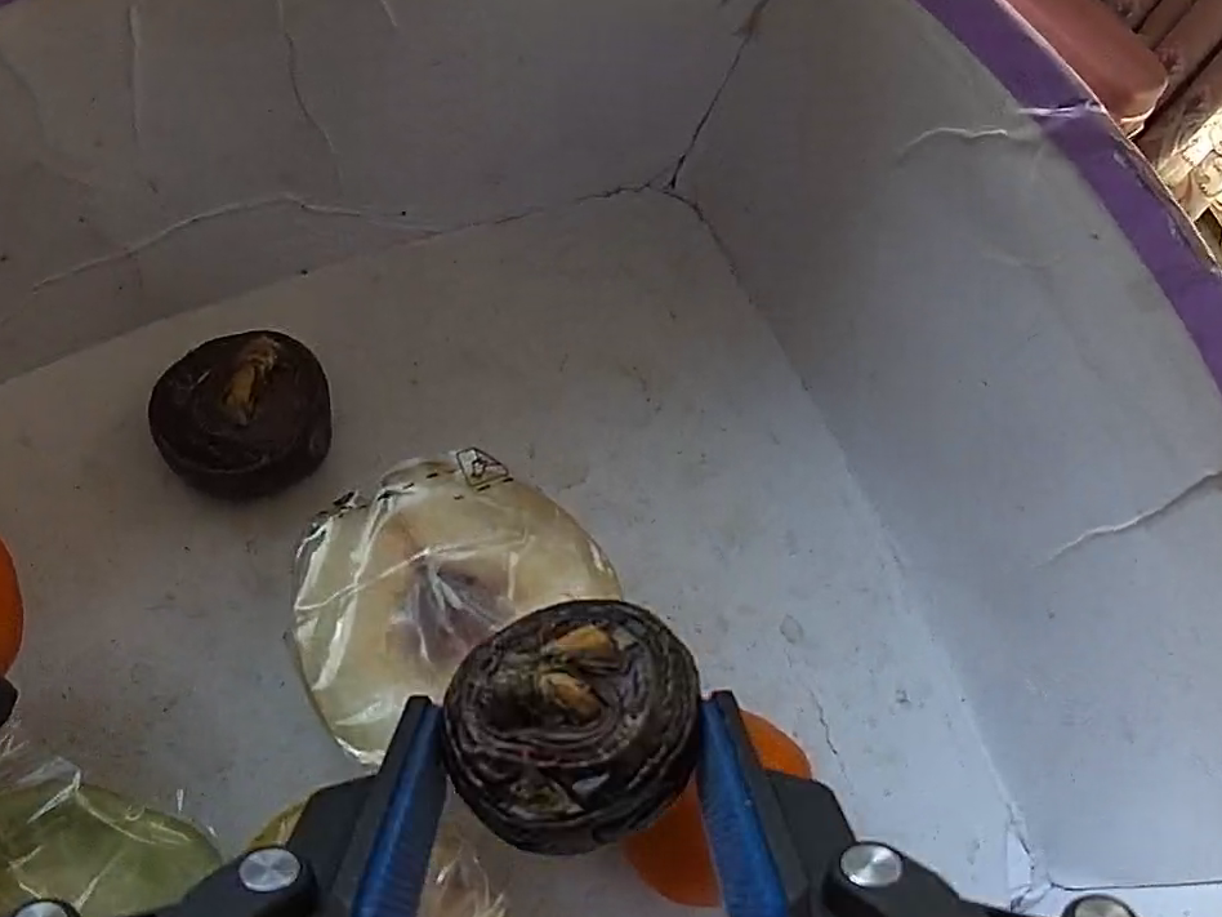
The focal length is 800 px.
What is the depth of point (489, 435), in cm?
18.8
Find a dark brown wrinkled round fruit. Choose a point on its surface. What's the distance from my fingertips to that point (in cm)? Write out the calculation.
Where the fingertips would meet: pixel (581, 744), depth ~ 12.9 cm
Dark brown wrinkled round fruit: pixel (574, 713), depth ~ 10.9 cm
Ahead = object depth - fingertip depth = 10.9 - 12.9 = -2.0 cm
Right of the fingertips ~ -0.1 cm
Down from the fingertips ~ -1.0 cm
Total distance = sqrt(ahead**2 + right**2 + down**2) = sqrt((-2.0)**2 + (-0.1)**2 + (-1.0)**2) = 2.2 cm
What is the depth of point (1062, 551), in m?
0.16
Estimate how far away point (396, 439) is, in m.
0.18
